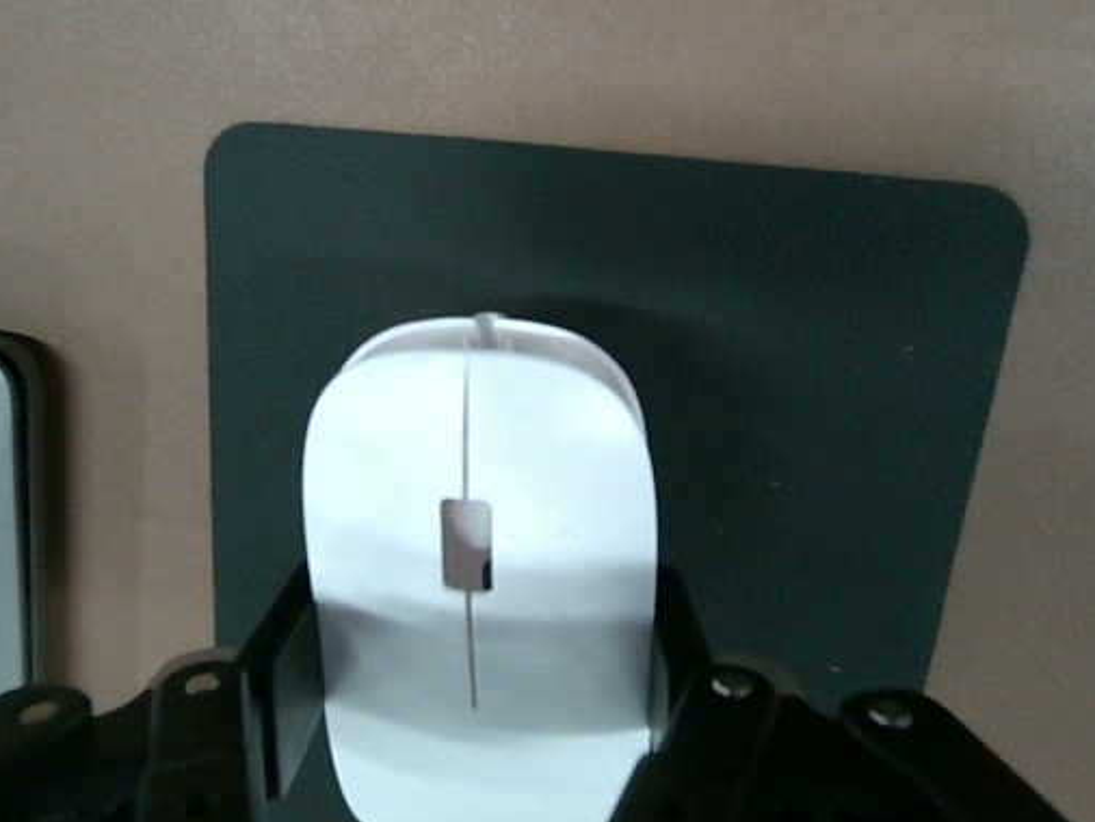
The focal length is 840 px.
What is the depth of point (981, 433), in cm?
16.8
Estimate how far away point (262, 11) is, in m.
0.164
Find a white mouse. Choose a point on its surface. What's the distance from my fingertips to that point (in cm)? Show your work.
Where the fingertips would meet: at (486, 635), depth ≈ 16.4 cm
White mouse: at (481, 502), depth ≈ 13.6 cm
Forward = object depth − fingertip depth = 13.6 − 16.4 = -2.8 cm
Right of the fingertips ≈ 0.1 cm
Down from the fingertips ≈ -3.2 cm
Total distance = √(forward² + right² + down²) = √((-2.8)² + 0.1² + (-3.2)²) = 4.3 cm
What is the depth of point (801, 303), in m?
0.166
